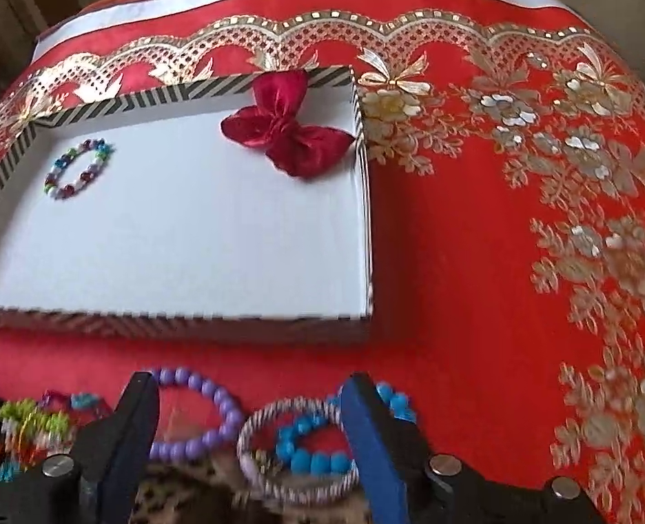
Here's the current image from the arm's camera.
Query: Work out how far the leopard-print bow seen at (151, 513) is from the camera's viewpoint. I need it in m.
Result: 0.177 meters
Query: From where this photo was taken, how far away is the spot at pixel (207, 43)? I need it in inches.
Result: 15.4 inches
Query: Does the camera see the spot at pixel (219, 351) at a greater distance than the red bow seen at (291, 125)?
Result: no
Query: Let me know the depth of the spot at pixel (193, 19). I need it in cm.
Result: 41.0 centimeters
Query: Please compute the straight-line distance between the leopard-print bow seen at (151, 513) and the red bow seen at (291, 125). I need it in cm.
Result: 27.2 centimeters
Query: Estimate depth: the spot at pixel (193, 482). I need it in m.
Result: 0.177 meters
